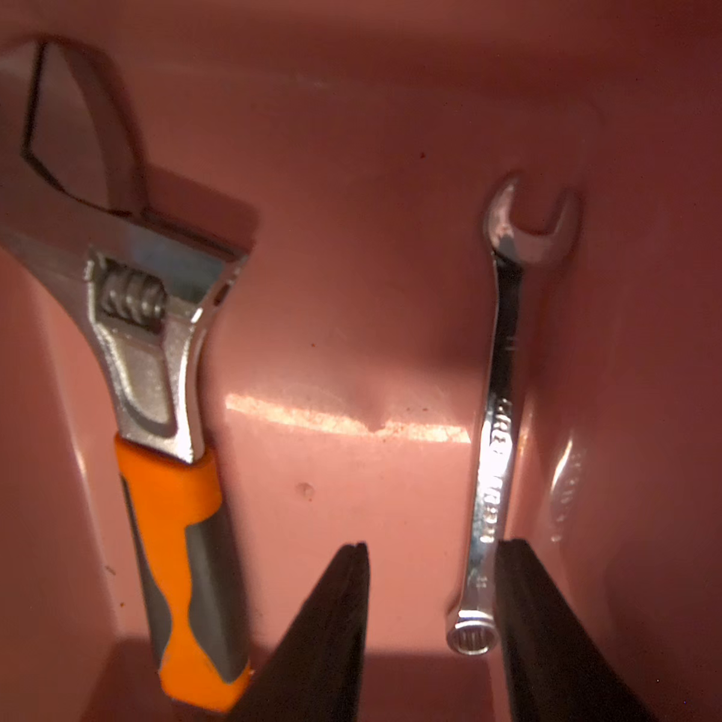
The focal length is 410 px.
How far left or right should I steer the arm to line up with the orange handle @ column 169, row 520? A rough figure will do.
Answer: 71mm left or so.
Is it an upward or downward move in the gripper's image to point at the slim silver wrench @ column 496, row 425?
Answer: Looks like up.
What direction, left or right, puts the gripper in line with the slim silver wrench @ column 496, row 425?
Answer: Pretty sure it's right.
From the fingertips, how far forward (along the gripper axis) is the orange handle @ column 169, row 520? A rough figure will do.
Answer: Around 14mm to go.
As viewed from the wrist camera, by how much is the orange handle @ column 169, row 520 above or below the gripper's line? A rough figure will do.
Answer: I'd say 4mm up.
